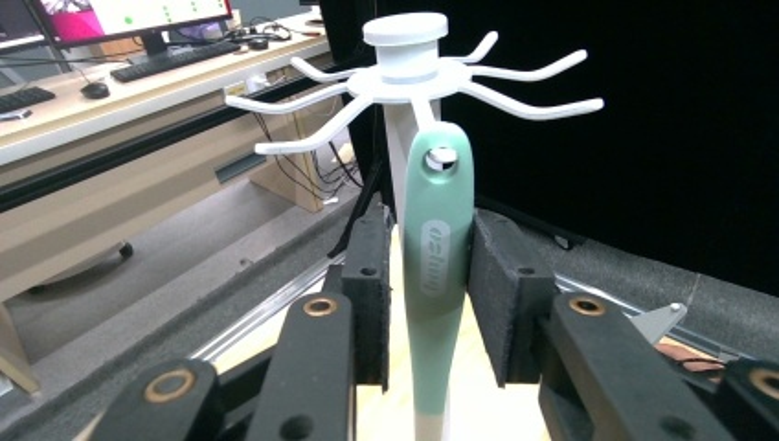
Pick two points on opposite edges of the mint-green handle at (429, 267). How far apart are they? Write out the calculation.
True size ≈ 1.6 cm
Edge pixels: (405, 266), (466, 270)
Apparent size = sqrt((466 - 405)^2 + (270 - 266)^2) = 61 px
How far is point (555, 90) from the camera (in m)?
1.182
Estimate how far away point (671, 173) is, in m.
1.132
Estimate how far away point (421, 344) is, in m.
0.136
